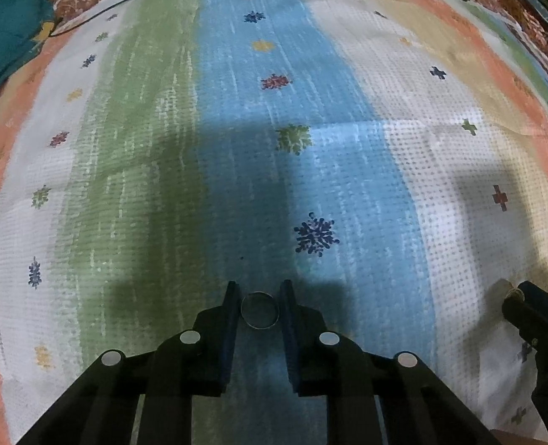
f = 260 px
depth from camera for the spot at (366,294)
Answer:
Looks like 12.0cm.
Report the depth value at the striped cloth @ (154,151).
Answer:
About 14.7cm from the camera.
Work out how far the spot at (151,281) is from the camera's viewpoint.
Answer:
Roughly 12.1cm from the viewpoint.
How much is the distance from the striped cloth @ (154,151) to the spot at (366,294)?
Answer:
They're about 14.9cm apart.
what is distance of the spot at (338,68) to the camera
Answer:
16.7cm from the camera.
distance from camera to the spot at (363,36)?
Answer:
I'd estimate 18.4cm.
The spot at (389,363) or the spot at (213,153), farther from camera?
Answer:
It's the spot at (213,153).
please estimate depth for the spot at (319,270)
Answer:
About 12.4cm.
